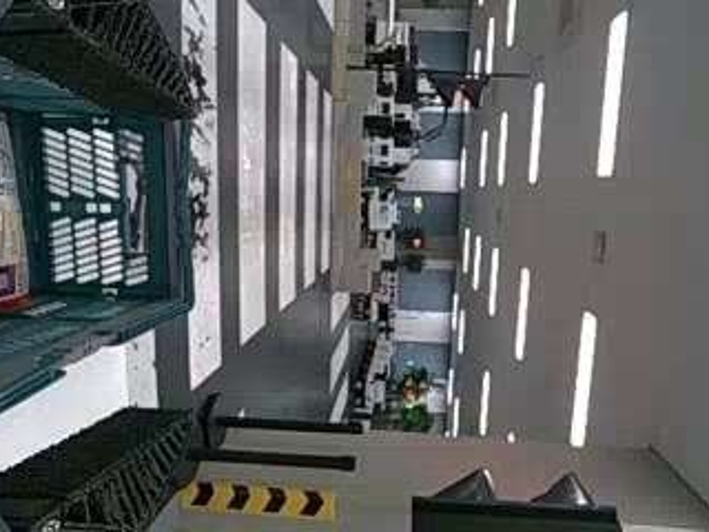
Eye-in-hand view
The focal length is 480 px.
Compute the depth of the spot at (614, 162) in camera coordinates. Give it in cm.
The spot at (614, 162) sits about 371.1cm away.
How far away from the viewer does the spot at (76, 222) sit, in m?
Looks like 0.494m.
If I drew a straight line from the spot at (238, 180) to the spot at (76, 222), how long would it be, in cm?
Roughly 268.6cm.
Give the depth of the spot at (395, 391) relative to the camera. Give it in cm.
Its depth is about 1105.0cm.
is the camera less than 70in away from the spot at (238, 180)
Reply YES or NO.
NO
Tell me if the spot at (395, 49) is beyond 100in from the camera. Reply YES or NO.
YES
